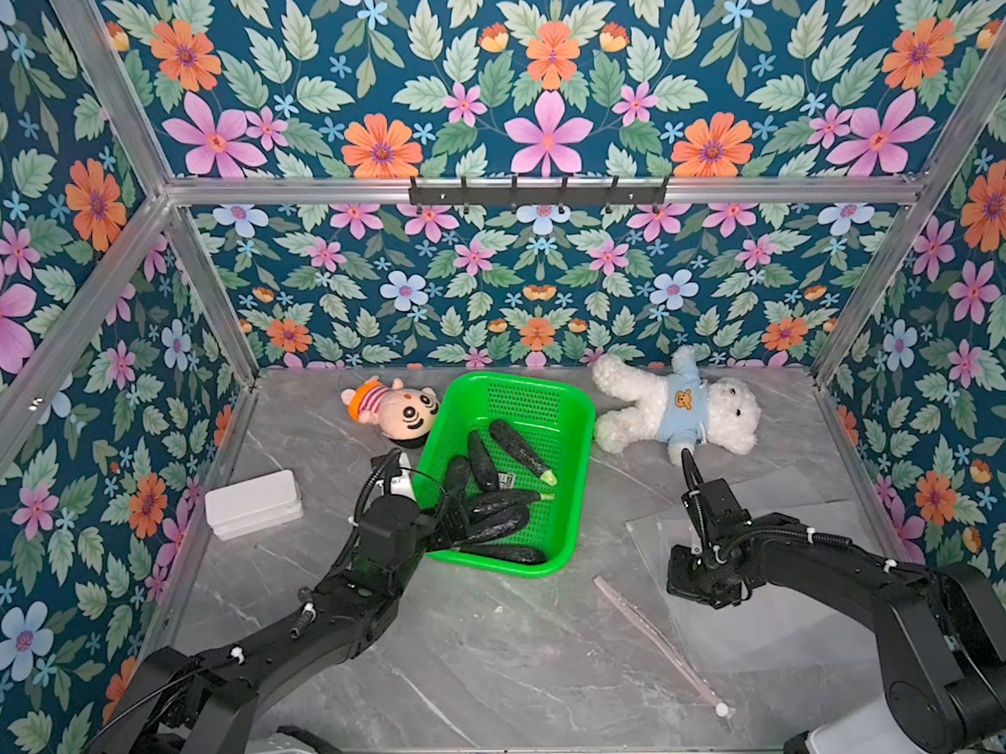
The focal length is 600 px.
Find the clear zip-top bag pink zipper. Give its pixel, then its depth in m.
(678, 657), 0.861 m
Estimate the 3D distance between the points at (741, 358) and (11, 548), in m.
1.227
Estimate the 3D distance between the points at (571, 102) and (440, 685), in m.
0.849
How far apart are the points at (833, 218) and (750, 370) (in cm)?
33.6
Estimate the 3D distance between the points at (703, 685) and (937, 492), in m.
0.501
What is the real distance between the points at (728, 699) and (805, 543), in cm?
33.7
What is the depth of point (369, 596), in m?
0.660
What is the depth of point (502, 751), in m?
0.812
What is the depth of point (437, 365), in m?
1.251
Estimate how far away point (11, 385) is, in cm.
67.9
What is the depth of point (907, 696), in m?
0.474
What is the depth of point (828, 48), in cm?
80.6
